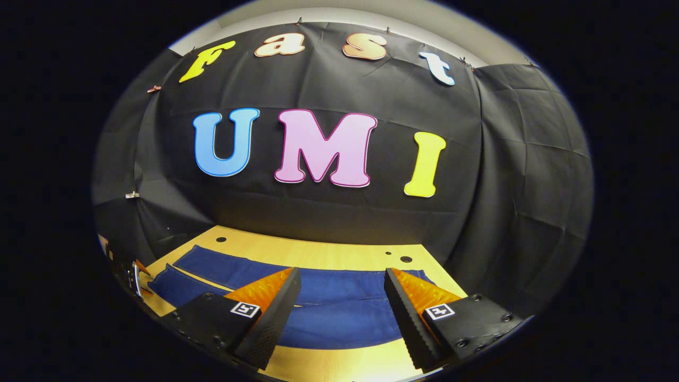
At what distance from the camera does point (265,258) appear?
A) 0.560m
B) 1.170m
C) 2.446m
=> A
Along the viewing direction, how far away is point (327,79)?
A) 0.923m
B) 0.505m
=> B
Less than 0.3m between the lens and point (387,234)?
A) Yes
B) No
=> B
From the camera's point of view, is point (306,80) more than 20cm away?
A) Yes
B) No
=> A
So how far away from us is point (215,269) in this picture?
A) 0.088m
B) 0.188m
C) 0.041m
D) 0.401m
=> D
